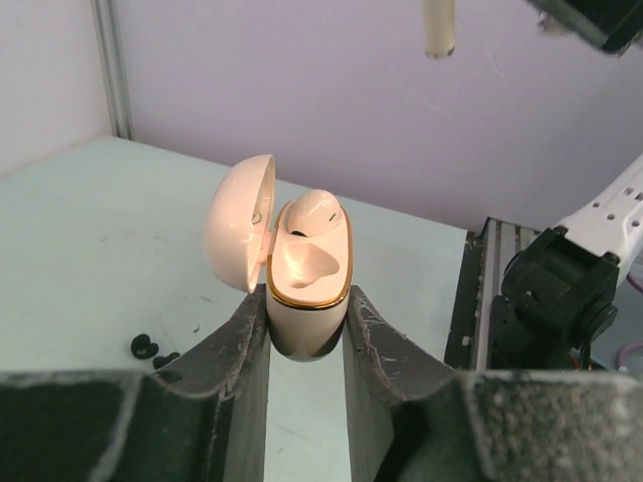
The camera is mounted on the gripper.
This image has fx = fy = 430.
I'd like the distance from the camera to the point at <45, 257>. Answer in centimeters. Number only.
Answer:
52.0
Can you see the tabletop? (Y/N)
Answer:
Y
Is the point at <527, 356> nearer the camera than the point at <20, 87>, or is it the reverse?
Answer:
point at <527, 356>
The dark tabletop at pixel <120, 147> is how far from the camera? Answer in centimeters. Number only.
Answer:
Not visible
